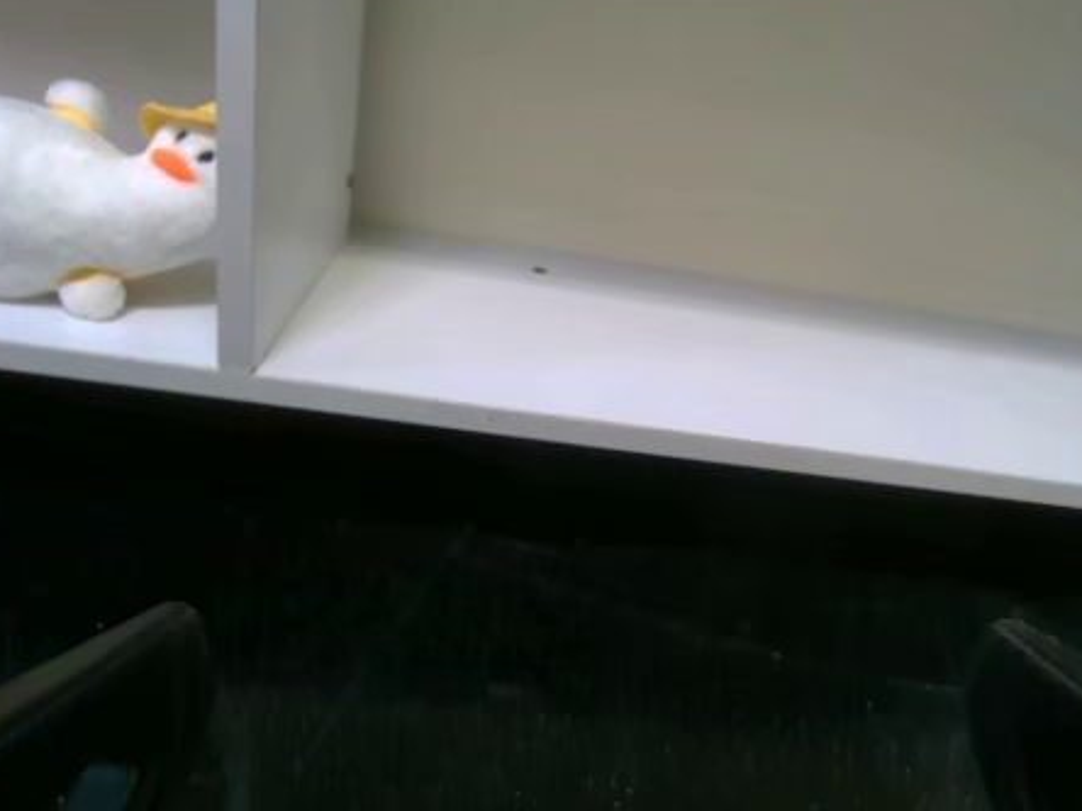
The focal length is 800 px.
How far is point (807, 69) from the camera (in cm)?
43.1
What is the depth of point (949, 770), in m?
0.296
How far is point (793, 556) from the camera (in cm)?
38.8
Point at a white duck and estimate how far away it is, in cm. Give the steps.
Pixel: (45, 215)
Edges: (2, 295), (33, 102)
Size in the image = sqrt((33 - 2)^2 + (295 - 102)^2) = 195 px
Physical size: about 7.1 cm
Depth = focal length * physical size / size in the image = 800 * 7.1 / 195 = 29.1 cm
